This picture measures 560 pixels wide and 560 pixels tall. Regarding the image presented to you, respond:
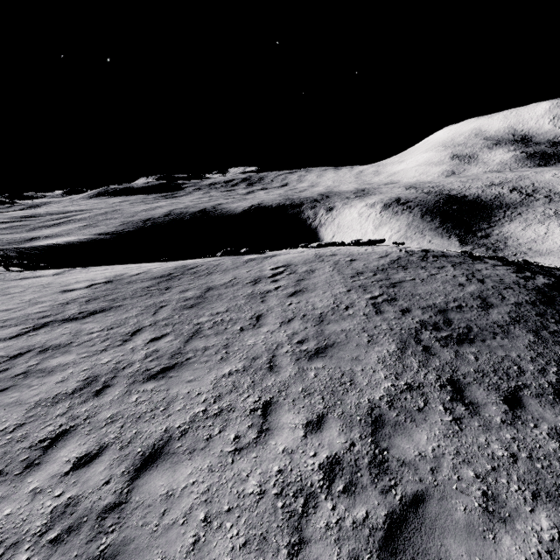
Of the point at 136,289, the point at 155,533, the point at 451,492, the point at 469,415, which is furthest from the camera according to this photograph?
the point at 136,289

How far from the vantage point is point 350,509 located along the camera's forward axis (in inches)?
156

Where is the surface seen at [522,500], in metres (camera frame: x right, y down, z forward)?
(3.44, 3.13, 3.96)

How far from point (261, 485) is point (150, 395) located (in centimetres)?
346

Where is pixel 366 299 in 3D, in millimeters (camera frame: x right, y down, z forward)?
(3213, 734, 10438)

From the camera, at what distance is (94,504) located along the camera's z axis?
168 inches

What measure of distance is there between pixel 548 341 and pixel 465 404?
4.37m

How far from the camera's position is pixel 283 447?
16.2 feet

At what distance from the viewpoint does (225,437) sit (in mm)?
5219

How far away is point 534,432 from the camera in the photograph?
16.4ft

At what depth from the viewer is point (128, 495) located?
14.3 ft

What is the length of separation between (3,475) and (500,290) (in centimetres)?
1512

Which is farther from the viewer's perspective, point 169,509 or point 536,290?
point 536,290

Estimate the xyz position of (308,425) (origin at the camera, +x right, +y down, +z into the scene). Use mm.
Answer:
(542, 2774, 5332)

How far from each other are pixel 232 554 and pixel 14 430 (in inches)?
210

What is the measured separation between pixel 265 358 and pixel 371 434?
10.5 feet

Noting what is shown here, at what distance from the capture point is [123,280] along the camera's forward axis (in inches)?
592

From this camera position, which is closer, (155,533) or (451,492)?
(155,533)

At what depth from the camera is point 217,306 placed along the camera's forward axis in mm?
10789

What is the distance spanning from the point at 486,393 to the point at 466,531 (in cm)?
310

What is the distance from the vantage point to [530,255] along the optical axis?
4791 centimetres

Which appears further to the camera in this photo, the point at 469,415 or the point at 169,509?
the point at 469,415

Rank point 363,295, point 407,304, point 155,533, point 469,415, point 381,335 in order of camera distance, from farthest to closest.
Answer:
1. point 363,295
2. point 407,304
3. point 381,335
4. point 469,415
5. point 155,533
